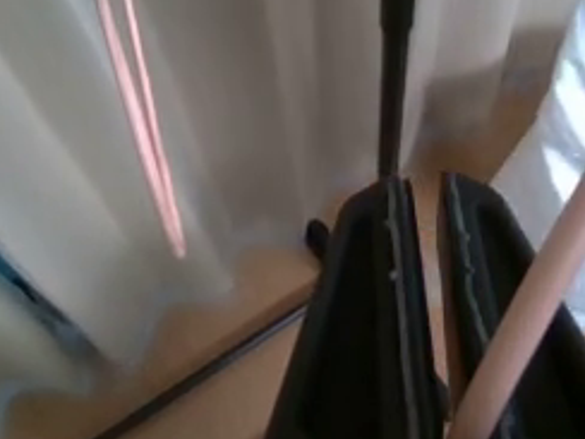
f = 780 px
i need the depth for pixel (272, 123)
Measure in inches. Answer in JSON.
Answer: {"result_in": 41.1}
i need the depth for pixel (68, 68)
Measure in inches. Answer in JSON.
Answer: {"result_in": 30.4}
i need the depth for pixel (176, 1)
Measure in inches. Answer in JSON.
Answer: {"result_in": 33.1}
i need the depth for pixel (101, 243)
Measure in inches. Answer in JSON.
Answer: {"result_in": 42.2}
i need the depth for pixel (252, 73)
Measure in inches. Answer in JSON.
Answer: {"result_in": 37.3}
